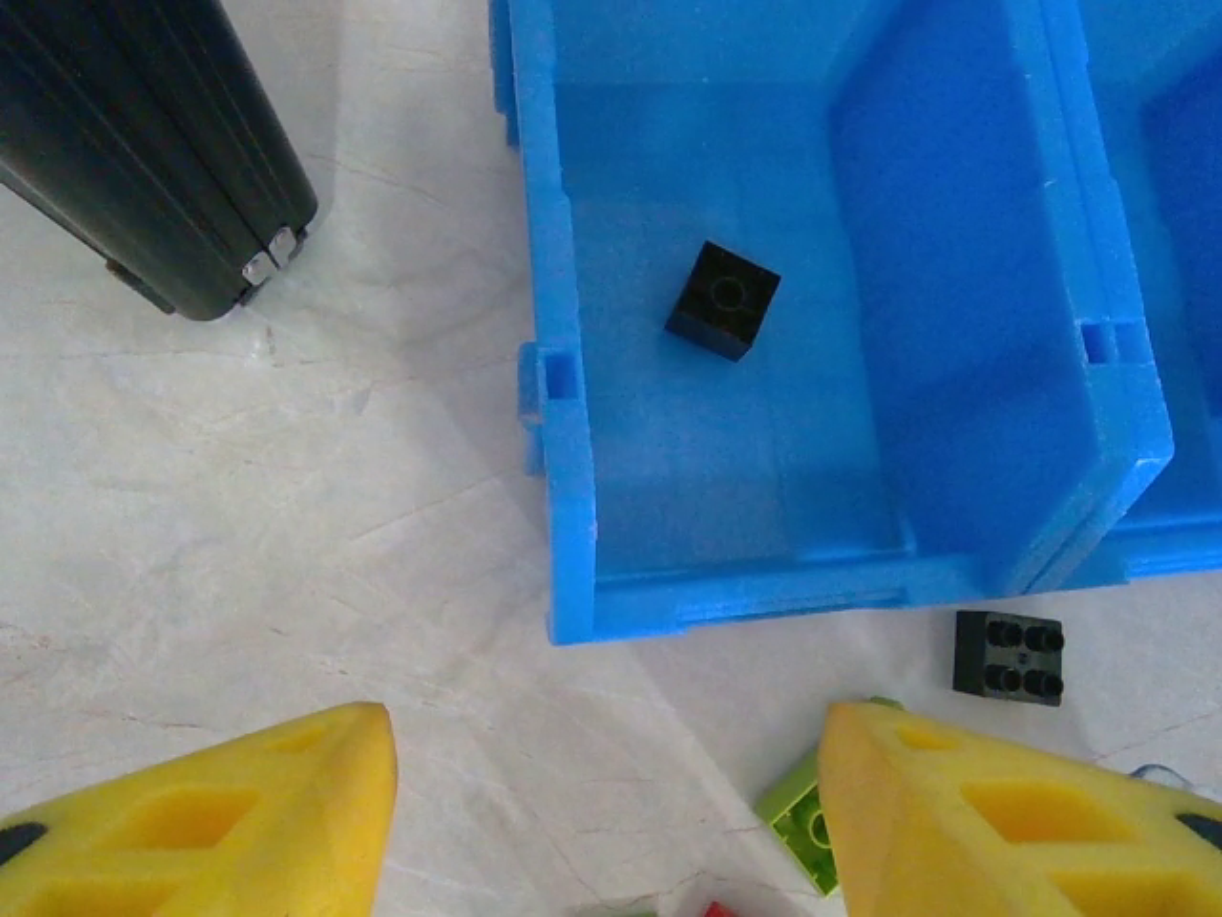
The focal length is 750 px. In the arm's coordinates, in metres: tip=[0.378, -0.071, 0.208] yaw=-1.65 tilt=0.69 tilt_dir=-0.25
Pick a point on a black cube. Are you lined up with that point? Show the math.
Black cube: at (724, 298)
Going straight down, the gripper lands at: (534, 670)
Error right in the picture ≈ 0.069 m
Error up in the picture ≈ 0.135 m
Picture right, in the arm's axes = (cos(yaw), sin(yaw)) = (cos(-1.65), sin(-1.65)) = (-0.079, -0.997)
Picture up, in the arm's axes = (-sin(yaw), cos(yaw)) = (0.997, -0.079)
Move = error right * picture right + error up * picture up = 0.069 * (-0.079, -0.997) + 0.135 * (0.997, -0.079) = (0.129, -0.079) m
New position = tip + move = (0.378, -0.071) + (0.129, -0.079) = (0.507, -0.150) m
Distance to move = sqrt(0.129^2 + (-0.079)^2) = 0.151 m
Lined up (within 0.02 m)? 0.151 >= 0.02, so no
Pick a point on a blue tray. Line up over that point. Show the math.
Blue tray: at (558, 461)
Going straight down, the gripper lands at: (534, 670)
Error right in the picture ≈ 0.000 m
Error up in the picture ≈ 0.053 m
Picture right, in the arm's axes = (cos(yaw), sin(yaw)) = (cos(-1.65), sin(-1.65)) = (-0.079, -0.997)
Picture up, in the arm's axes = (-sin(yaw), cos(yaw)) = (0.997, -0.079)
Move = error right * picture right + error up * picture up = 0.000 * (-0.079, -0.997) + 0.053 * (0.997, -0.079) = (0.053, -0.004) m
New position = tip + move = (0.378, -0.071) + (0.053, -0.004) = (0.431, -0.075) m
Distance to move = sqrt(0.053^2 + (-0.004)^2) = 0.053 m
Lined up to begin with (within 0.02 m)? 0.053 >= 0.02, so no
